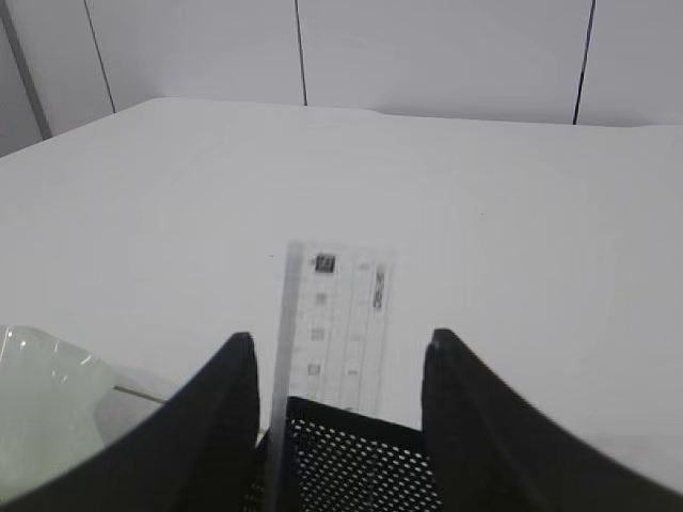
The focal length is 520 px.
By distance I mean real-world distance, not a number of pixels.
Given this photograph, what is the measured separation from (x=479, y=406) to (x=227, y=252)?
393 mm

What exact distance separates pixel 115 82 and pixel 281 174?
56.6 cm

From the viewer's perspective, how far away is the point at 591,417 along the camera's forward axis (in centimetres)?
27.9

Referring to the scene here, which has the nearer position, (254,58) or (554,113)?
(554,113)

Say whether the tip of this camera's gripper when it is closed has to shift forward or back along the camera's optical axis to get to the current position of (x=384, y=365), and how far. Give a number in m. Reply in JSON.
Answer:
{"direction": "forward", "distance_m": 0.201}

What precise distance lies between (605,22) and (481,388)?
0.709 meters

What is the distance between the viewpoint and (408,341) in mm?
340

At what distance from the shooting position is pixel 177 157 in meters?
0.678

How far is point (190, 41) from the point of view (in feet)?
2.903

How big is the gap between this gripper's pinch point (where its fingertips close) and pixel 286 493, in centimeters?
7.1

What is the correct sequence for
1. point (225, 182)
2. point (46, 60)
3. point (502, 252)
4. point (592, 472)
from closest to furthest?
point (592, 472) < point (502, 252) < point (225, 182) < point (46, 60)

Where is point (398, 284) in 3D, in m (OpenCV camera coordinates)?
(0.042, 0.037, 0.398)

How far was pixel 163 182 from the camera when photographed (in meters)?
0.605

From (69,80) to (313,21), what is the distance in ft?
1.773

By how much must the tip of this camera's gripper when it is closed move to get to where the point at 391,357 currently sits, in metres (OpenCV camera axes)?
(0.031, 0.051, 0.206)

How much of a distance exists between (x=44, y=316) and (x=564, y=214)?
0.439 meters

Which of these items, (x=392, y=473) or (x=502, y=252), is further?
(x=502, y=252)

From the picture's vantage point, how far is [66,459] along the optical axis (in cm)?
24.4

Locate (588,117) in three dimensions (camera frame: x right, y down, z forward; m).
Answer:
(0.335, -0.161, 0.722)

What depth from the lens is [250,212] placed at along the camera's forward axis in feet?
1.714

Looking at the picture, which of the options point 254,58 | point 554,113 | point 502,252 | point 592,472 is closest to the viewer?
point 592,472

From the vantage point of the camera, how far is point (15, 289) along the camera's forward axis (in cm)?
42.3

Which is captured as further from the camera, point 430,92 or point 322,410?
point 430,92

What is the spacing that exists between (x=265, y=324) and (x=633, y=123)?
596 mm

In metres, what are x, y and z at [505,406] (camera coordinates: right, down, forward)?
(0.026, 0.027, 0.084)

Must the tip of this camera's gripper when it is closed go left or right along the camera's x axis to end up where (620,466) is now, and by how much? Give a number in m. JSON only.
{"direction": "right", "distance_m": 0.037}

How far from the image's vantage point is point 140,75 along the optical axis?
959 millimetres
